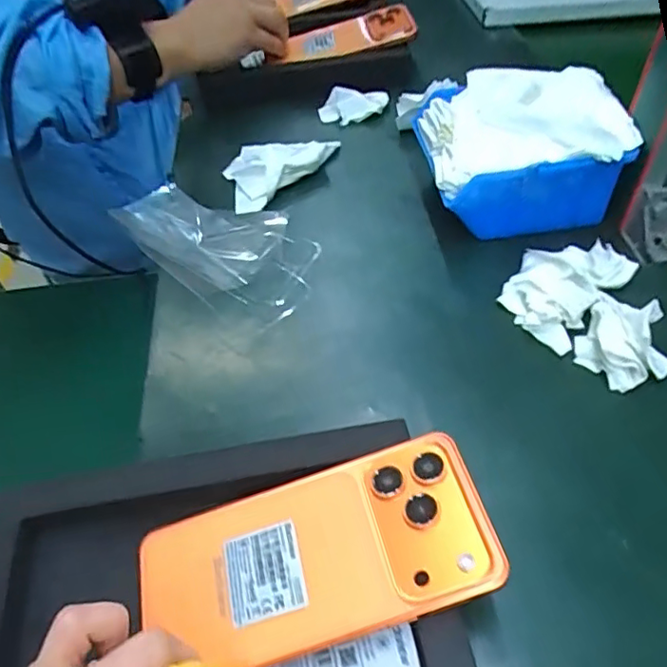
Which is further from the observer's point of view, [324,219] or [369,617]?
[324,219]

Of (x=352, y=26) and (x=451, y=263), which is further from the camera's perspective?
(x=352, y=26)

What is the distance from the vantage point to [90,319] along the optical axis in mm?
760

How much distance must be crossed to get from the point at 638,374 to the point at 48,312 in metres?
0.701

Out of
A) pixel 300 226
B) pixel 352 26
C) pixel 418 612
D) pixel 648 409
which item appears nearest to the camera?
pixel 418 612

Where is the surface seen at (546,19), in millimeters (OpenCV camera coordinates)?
(219, -322, 589)

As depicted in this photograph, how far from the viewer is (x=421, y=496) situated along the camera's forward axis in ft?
0.876

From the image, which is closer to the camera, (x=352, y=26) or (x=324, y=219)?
(x=324, y=219)

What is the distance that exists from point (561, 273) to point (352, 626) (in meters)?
0.261

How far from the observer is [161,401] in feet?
1.357

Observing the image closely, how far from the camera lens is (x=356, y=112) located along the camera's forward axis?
1.779 ft

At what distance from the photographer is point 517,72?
1.401 ft

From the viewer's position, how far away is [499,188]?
0.394 metres

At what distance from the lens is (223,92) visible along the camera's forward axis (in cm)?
54.7

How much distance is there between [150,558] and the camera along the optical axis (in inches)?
11.26

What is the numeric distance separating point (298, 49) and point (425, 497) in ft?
1.578

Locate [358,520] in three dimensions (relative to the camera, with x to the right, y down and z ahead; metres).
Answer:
(0.012, 0.088, 0.270)

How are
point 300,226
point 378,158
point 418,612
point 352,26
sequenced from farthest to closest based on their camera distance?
point 352,26 → point 378,158 → point 300,226 → point 418,612

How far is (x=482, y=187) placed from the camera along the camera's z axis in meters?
0.391

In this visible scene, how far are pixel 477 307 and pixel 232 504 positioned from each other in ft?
0.702

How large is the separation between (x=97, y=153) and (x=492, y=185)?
486 millimetres

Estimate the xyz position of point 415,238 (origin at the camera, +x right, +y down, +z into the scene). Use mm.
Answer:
(64, -74, 444)

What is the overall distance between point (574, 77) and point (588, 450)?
0.278 m
